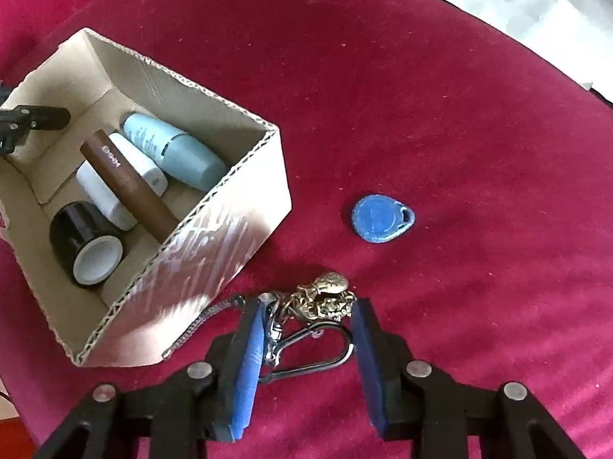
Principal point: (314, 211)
Relative to the camera, what is the 3D location of the pale blue bottle? Give three values in centimetres along the axes x right, y down, z forward. [-7.6, -3.9, 16.4]
so where's the blue plastic key fob relative to the camera? x, y, z please, in centimetres, axes x right, y down, z forward. [3.7, -0.2, 16.9]
Report x, y, z in centimetres for the brown cylinder, relative to the camera, with axes x right, y down, z forward. [-9.0, -1.9, 14.3]
xyz of the keychain relative to the camera, in centimetres, axes x right, y down, z forward. [0.2, 3.8, 14.5]
